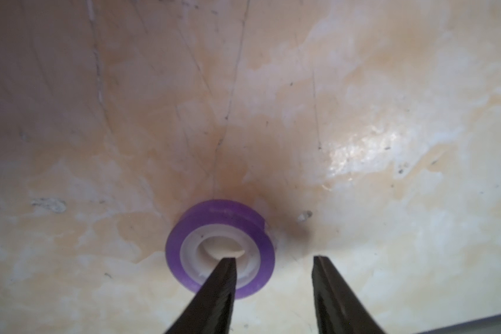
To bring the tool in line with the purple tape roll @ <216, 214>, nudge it left.
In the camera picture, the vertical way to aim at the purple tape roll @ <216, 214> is up.
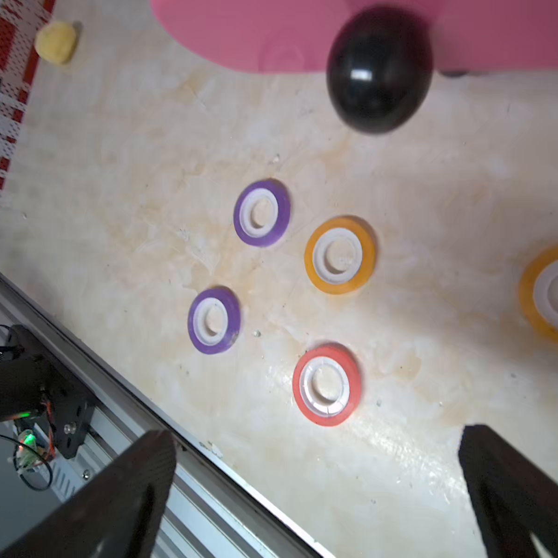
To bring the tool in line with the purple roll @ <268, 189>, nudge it left.
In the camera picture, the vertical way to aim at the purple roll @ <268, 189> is up.
